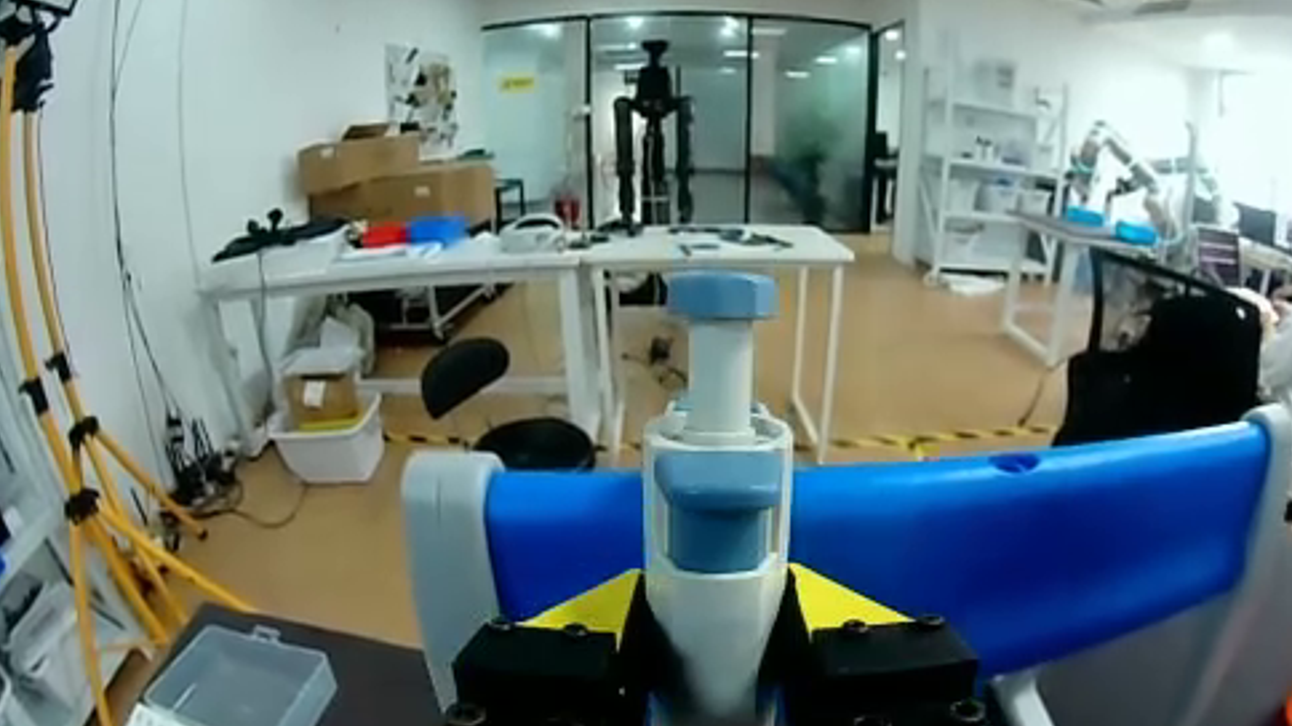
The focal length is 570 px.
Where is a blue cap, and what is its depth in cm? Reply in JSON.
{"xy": [703, 294], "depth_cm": 9.2}
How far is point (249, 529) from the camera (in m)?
1.379
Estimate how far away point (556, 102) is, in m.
5.111
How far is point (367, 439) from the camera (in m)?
1.720
